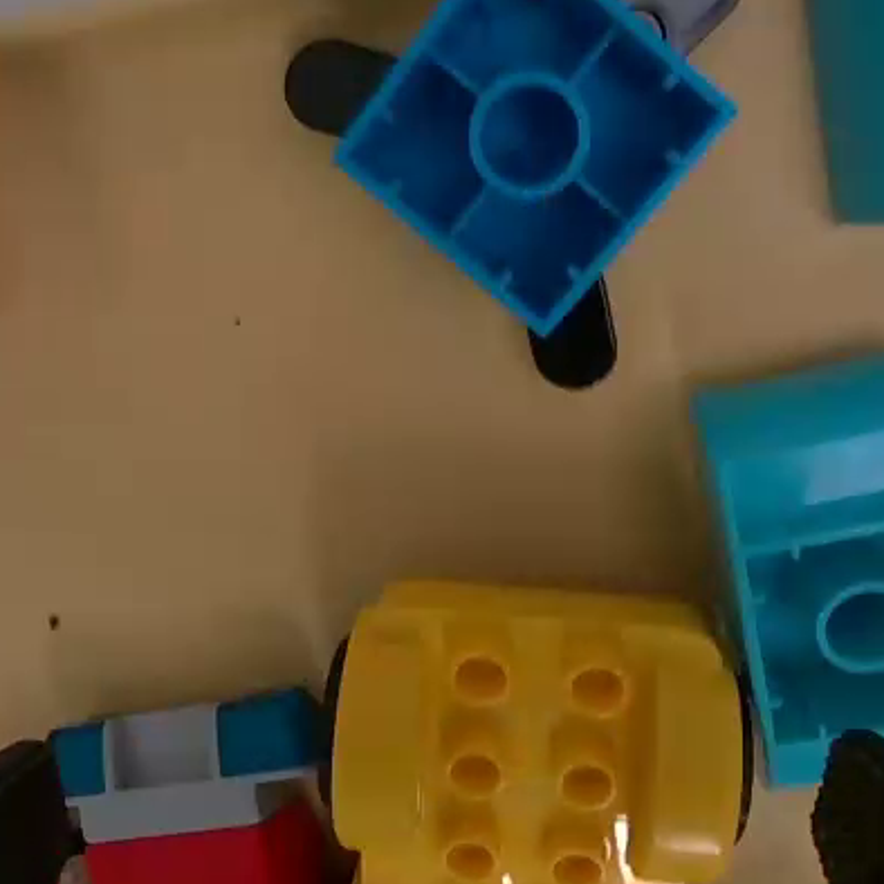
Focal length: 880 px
* **lateral and vertical fingertip move to the blue block near (537, 122) (cm):** 1.1 to the right, 6.4 up
* **fingertip approach distance the blue block near (537, 122) (cm):** 3.7
* **the studded yellow block near (541, 775) sideways correction (cm):** 1.4 to the right
* **tool tip to the studded yellow block near (541, 775) along axis (cm):** 2.1
